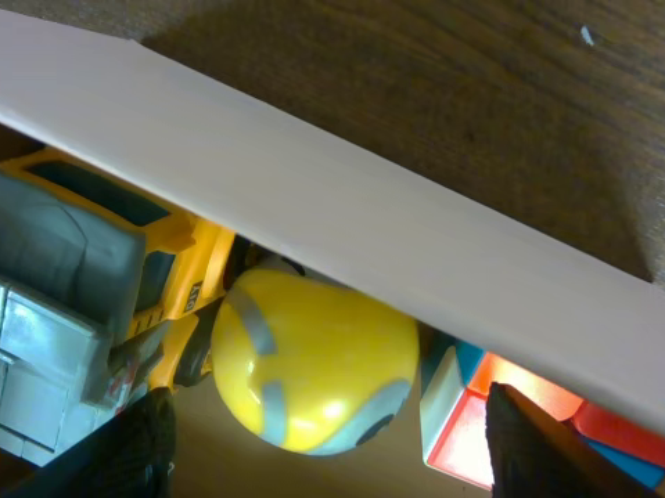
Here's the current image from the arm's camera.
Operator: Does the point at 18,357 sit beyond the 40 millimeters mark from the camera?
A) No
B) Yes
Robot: B
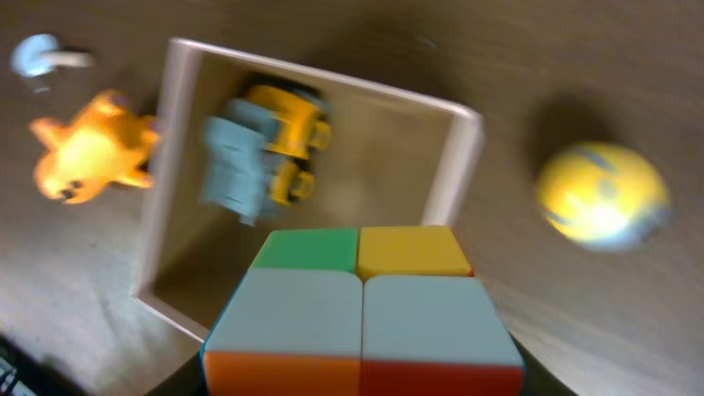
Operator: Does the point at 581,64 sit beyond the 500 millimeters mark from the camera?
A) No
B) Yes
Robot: A
